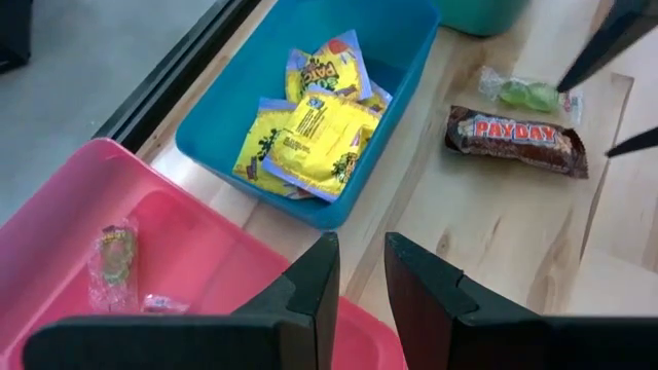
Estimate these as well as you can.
[request] How far are the gripper fingertips from the blue bin near (394,24)?
[reply] 22.4cm in a straight line.
[request] How far is the pink plastic bin near (199,255) beyond where the jaws currently end, along the gripper axis?
[reply] Roughly 12.7cm.
[request] Please find the distance between the yellow packet near (312,158) and the gripper's fingertips.
[reply] Roughly 15.0cm.
